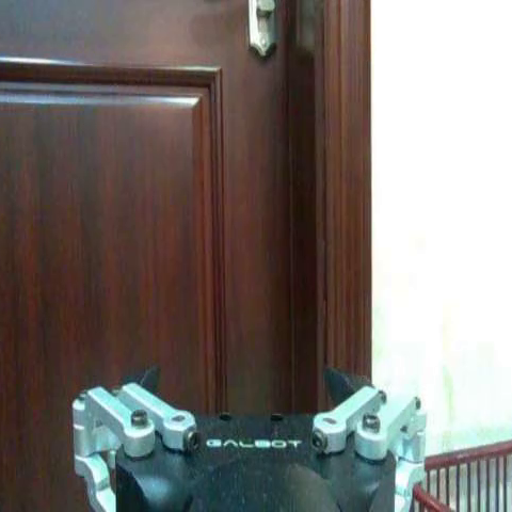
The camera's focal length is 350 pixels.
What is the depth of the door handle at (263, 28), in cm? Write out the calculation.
Real span ≈ 4.3 cm
Endpoints: (249, 28), (275, 28)
Span in the image = 275 - 249 = 26 px
Depth = focal length · real span / span in the image = 350 · 4.3 / 26 = 57.9 cm
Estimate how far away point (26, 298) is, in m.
0.51
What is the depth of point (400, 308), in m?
0.51
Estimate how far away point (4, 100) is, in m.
0.49
